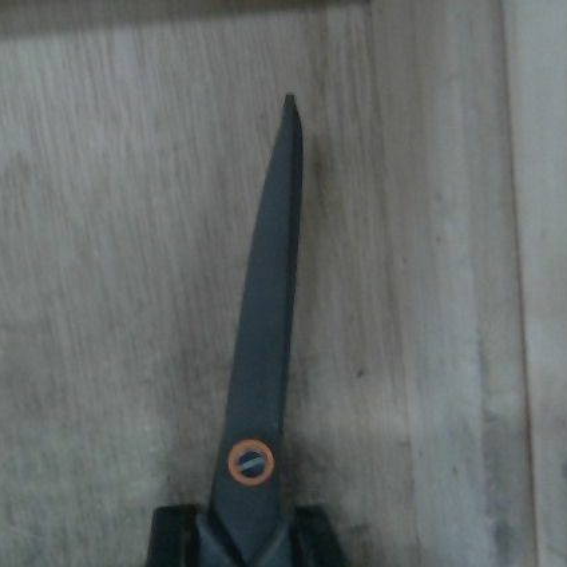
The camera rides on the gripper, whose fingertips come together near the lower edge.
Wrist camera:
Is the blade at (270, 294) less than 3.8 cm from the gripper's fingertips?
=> No.
